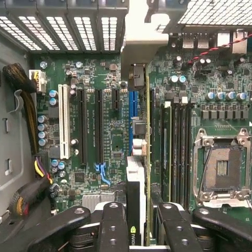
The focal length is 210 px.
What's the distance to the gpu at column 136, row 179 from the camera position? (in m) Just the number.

0.125

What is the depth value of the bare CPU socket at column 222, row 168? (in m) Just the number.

0.265

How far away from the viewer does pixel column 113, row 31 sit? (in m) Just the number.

0.179

